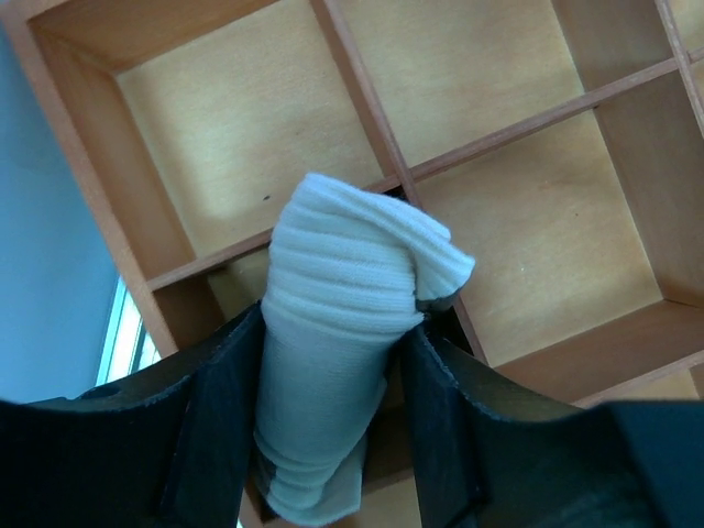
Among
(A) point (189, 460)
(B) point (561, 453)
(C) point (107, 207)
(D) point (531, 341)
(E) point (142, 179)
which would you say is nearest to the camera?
(B) point (561, 453)

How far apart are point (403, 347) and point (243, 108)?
0.362 ft

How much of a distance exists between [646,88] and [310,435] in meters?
0.16

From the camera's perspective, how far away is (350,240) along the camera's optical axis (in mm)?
122

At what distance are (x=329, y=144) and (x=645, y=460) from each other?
0.15 m

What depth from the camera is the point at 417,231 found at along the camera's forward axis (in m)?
0.12

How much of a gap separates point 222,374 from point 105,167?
8.6cm

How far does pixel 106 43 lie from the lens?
0.494ft

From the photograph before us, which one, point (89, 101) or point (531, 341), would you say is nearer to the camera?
point (89, 101)

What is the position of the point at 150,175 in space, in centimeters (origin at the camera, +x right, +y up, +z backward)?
(-7.7, 3.5, -16.5)

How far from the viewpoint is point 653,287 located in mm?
179

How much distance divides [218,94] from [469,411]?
15.2cm

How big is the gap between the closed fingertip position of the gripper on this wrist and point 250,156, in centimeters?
7.3

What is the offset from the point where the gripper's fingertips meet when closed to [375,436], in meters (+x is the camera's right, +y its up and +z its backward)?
(0.016, -0.047, -0.015)

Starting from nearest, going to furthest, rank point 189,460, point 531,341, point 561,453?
point 561,453
point 189,460
point 531,341

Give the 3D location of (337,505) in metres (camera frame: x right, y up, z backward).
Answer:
(-0.004, -0.078, -0.139)

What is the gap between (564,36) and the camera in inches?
6.64

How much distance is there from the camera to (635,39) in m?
0.14

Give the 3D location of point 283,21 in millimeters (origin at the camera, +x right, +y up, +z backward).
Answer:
(-26, 94, -163)

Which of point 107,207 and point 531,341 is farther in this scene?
point 531,341

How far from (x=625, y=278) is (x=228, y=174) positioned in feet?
0.55

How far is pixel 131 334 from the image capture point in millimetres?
191

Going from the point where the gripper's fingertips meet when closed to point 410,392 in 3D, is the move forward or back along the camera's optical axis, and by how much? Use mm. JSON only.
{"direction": "back", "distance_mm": 20}

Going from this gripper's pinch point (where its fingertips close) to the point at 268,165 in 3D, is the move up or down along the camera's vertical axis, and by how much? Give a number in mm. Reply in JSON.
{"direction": "up", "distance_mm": 58}

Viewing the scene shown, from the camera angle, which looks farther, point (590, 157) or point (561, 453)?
point (590, 157)

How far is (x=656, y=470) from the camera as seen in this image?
1.24 inches

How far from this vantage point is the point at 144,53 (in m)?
0.16
